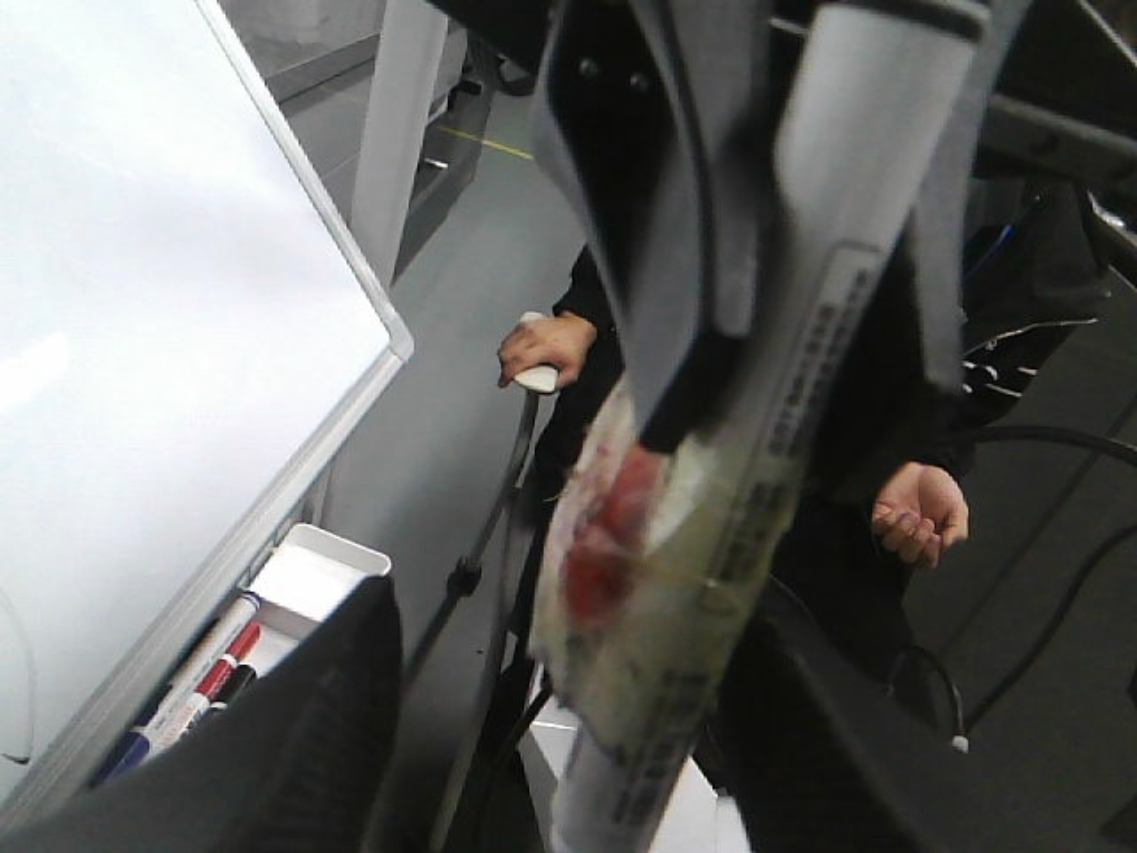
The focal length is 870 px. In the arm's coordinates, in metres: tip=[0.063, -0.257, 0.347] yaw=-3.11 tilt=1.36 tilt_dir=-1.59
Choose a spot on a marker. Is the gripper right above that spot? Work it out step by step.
Marker: at (711, 589)
Going straight down, the gripper lands at: (566, 640)
Offset right in the image ≈ 0.008 m
Offset up in the image ≈ -0.015 m, after correcting for the viewing angle (in raw pixels, the point is above the landing spot)
Image right, in the arm's axes = (cos(yaw), sin(yaw)) = (cos(-3.11), sin(-3.11)) = (-1.000, -0.032)
Image up, in the arm's axes = (-sin(yaw), cos(yaw)) = (0.032, -1.000)
Move = offset right · image right + offset up · image up = 0.008 · (-1.000, -0.032) + (-0.015) · (0.032, -1.000) = (-0.008, 0.015) m
Goal = tip + move = (0.063, -0.257) + (-0.008, 0.015) = (0.055, -0.242) m
Length of the move = √((-0.008)² + 0.015²) = 0.017 m
Lined up (within 0.02 m)? 0.017 < 0.02, so yes
